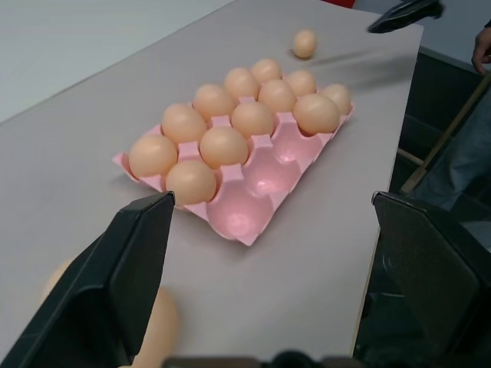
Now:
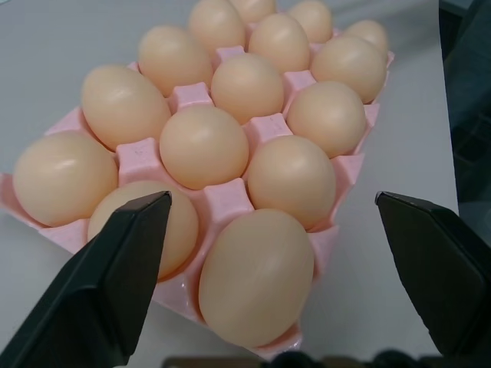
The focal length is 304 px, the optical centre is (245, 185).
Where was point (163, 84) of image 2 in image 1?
[205, 115]
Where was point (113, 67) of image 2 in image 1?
[180, 104]
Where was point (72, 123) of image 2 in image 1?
[156, 130]
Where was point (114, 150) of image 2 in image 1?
[177, 145]
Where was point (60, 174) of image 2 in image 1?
[152, 152]
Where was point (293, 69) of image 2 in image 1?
[281, 111]
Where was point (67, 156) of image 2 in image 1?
[156, 144]
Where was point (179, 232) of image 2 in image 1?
[205, 183]
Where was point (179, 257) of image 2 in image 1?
[204, 195]
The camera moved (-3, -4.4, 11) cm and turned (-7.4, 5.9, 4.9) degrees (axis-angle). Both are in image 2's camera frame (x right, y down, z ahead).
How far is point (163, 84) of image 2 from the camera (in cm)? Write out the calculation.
Match in image 1: (205, 115)
Lens distortion: small
Without the rotation = (205, 115) rotated by (7.4, -5.9, -4.9) degrees = (162, 76)
Disparity in y = 76 − 84 = -8 px, too small to triangulate
Depth ≈ 16.0 cm
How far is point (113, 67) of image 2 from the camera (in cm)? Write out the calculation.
Match in image 1: (180, 104)
Lens distortion: small
Without the rotation = (180, 104) rotated by (7.4, -5.9, -4.9) degrees = (134, 65)
Disparity in x = 134 − 113 = 21 px
Pixels from centre = 134 − 245 = -111 px
Depth = (focal length × move right − pixels from centre × move ahead) / disparity = (304 × (-3) − (-111) × 11) / 21 = (-912 − (-1221)) / 21 = 309 / 21 = 14.7 cm
